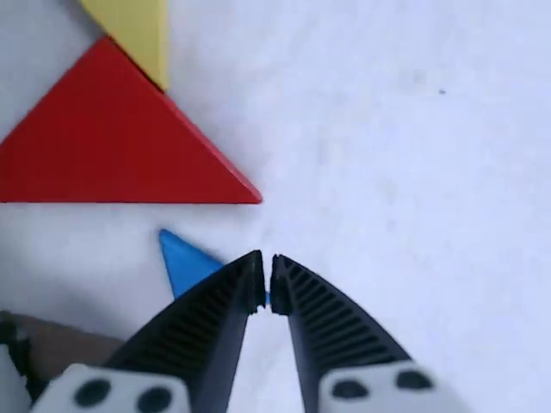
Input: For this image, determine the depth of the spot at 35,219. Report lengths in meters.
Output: 0.131 metres
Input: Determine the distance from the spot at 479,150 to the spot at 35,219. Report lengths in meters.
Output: 0.155 metres
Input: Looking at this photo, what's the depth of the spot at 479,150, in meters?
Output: 0.139 metres
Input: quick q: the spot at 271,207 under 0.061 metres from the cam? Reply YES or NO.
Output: NO
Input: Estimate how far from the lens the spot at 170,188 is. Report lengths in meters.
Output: 0.125 metres
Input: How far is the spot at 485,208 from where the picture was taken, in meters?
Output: 0.146 metres
